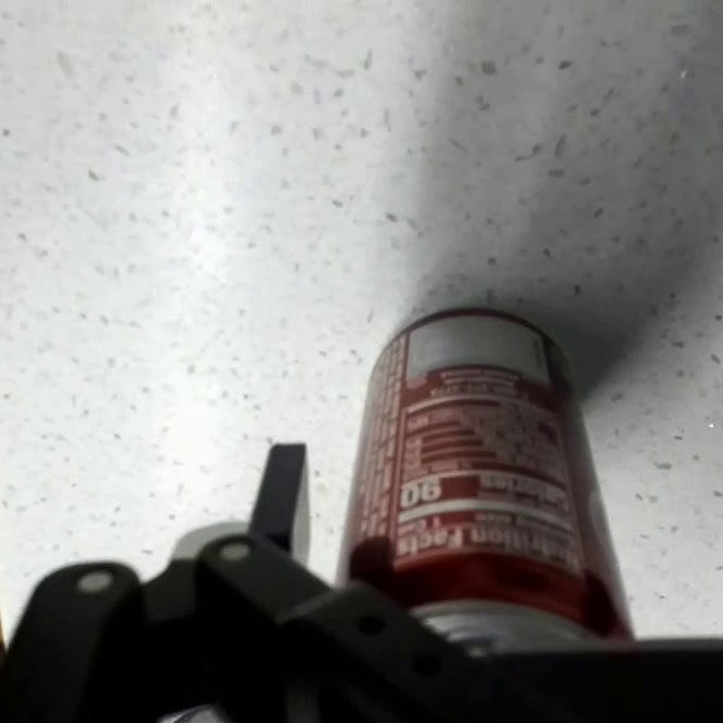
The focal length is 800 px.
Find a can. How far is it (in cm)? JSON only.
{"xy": [478, 538], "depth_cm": 14.0}
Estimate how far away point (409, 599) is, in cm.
13.5
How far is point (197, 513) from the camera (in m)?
0.253
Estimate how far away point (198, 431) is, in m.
0.235
